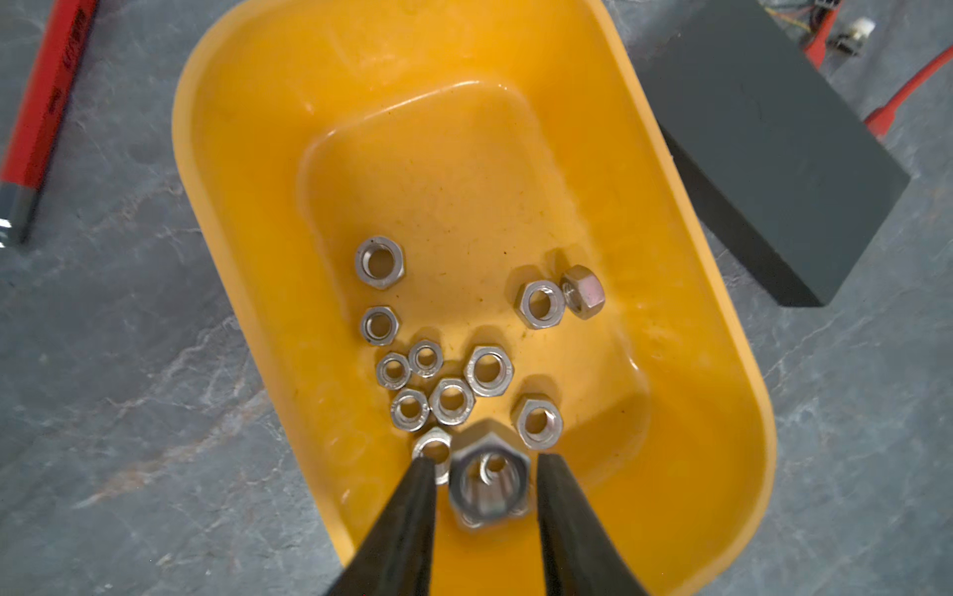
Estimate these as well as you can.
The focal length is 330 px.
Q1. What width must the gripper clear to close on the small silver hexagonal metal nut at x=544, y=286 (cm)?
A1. 2.6 centimeters wide.

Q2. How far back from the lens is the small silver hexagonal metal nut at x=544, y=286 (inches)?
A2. Estimated at 7.1 inches.

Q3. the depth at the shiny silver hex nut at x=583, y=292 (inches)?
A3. The camera is 6.8 inches from the shiny silver hex nut at x=583, y=292.

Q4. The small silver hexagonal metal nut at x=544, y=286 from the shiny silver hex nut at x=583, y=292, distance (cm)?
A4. 2.1 centimeters or so.

